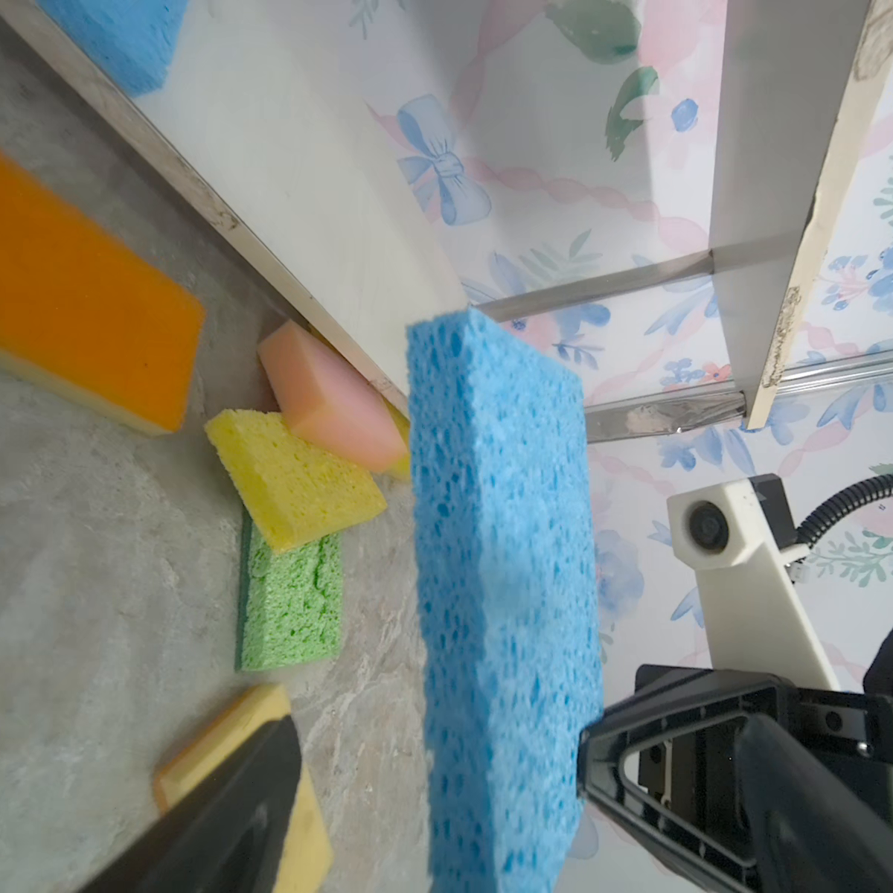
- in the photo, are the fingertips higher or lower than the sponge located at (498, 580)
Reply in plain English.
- The fingertips are lower in the photo.
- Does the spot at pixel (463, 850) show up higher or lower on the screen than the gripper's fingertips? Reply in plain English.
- The spot at pixel (463, 850) is lower in the picture.
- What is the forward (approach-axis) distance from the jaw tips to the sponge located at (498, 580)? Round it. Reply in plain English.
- Only counting the approach direction, the sponge located at (498, 580) is forward of the fingertip plane by 0.03 m.
